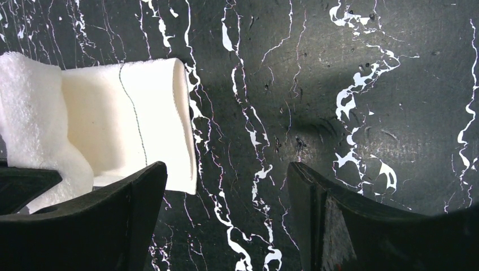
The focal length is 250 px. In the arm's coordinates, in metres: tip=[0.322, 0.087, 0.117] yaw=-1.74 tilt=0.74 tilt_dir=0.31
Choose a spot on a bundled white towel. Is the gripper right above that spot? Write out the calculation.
Bundled white towel: at (122, 101)
Going straight down, the gripper lands at: (270, 132)
Error right in the image ≈ -0.184 m
Error up in the image ≈ 0.024 m
Image right, in the arm's axes = (cos(yaw), sin(yaw)) = (cos(-1.74), sin(-1.74)) = (-0.168, -0.986)
Image up, in the arm's axes = (-sin(yaw), cos(yaw)) = (0.986, -0.168)
Move = error right × image right + error up × image up = -0.184 × (-0.168, -0.986) + 0.024 × (0.986, -0.168) = (0.055, 0.177) m
Target = tip + move = (0.322, 0.087) + (0.055, 0.177) = (0.377, 0.264) m
Distance to move = √(0.055² + 0.177²) = 0.185 m
Lined up (within 0.02 m)? 0.185 ≥ 0.02, so no
